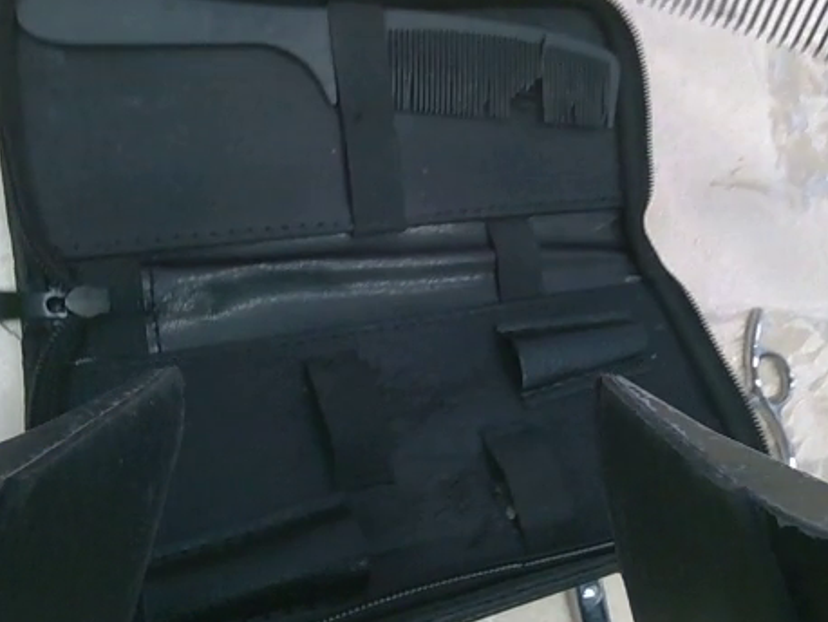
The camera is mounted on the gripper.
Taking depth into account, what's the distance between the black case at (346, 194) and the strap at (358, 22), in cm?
5.7 centimetres
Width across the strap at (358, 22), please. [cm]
1.9 centimetres
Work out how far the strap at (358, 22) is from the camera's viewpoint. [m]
0.233 metres
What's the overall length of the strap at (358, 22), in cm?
7.6 centimetres
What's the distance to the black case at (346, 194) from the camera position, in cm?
23.2 centimetres
